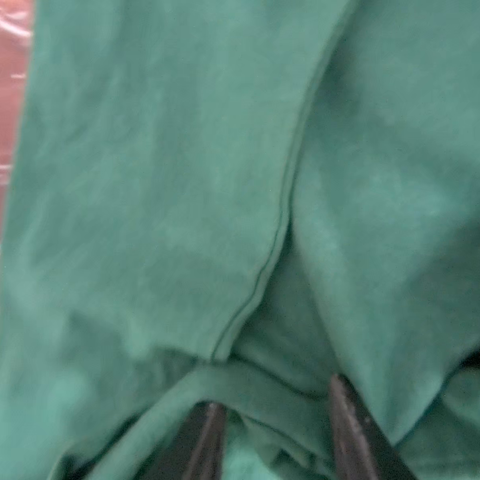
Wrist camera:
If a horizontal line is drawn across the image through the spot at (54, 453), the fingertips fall above it.
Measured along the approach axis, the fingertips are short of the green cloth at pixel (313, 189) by 2.8cm.
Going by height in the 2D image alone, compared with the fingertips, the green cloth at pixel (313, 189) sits higher.
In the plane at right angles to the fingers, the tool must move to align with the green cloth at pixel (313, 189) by 1.3cm right and 6.0cm up.
